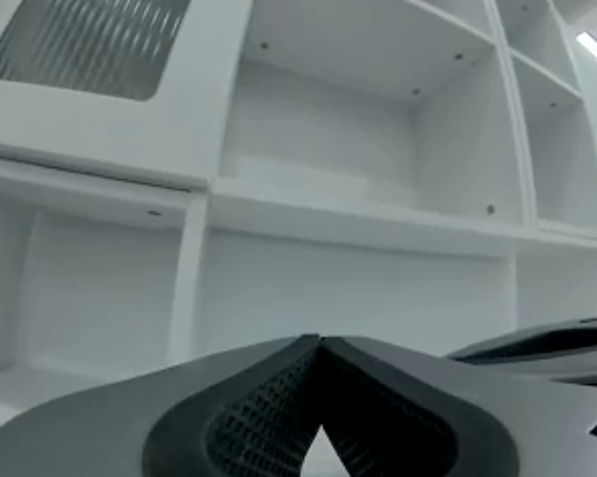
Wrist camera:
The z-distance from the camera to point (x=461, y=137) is 46 cm.
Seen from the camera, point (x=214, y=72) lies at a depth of 23 cm.
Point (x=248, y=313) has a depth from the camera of 47 cm.
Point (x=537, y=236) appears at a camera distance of 35 cm.
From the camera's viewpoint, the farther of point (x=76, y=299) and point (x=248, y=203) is point (x=76, y=299).
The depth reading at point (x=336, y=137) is 54 cm.
